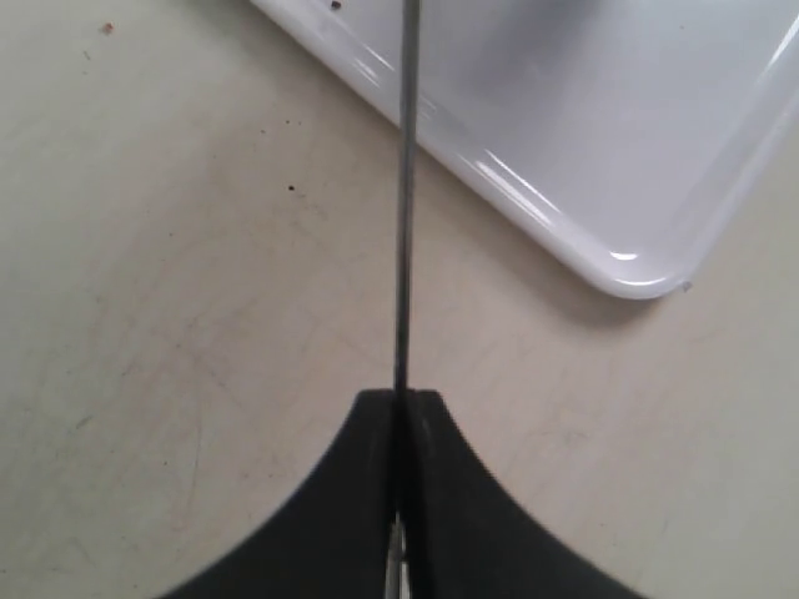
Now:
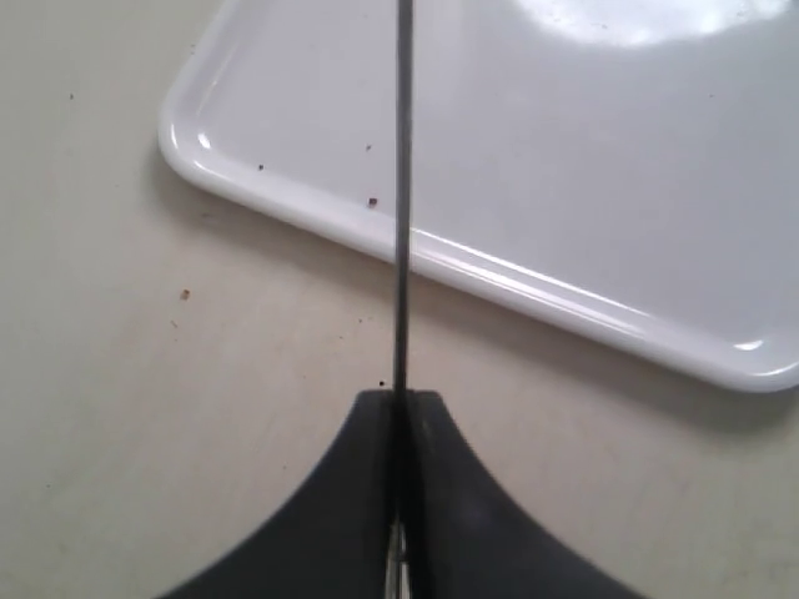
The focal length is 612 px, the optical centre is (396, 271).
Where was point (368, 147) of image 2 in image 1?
out of view
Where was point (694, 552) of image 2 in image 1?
[518, 407]
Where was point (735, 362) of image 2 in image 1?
[610, 268]
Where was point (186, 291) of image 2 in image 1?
[109, 25]
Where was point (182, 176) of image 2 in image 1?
out of view
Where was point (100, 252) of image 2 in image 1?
out of view
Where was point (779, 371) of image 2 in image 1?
[644, 283]
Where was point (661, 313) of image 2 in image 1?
[565, 207]
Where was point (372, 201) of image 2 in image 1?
[335, 4]
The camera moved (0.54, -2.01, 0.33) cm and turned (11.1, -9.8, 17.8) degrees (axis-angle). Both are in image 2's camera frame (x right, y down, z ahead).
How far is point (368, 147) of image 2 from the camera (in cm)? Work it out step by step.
Same point in image 1: out of view, so can't triangulate
Depth by eye: about 24.7 cm
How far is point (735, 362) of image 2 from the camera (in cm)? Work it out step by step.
Same point in image 1: (610, 268)
Lens distortion: small
Without the rotation = (610, 268) rotated by (-11.1, 9.8, -17.8) degrees = (744, 302)
Shift in y = 302 - 362 = -60 px
Pixels from centre = 302 - 271 = 31 px
Depth = (focal length * move down - pixels from centre * move ahead) / shift = (612 * (-2.01) - 31 * 0.33) / (-60) = (-1230.12 - 10.23) / (-60) = -1240.35 / (-60) = 20.7 cm
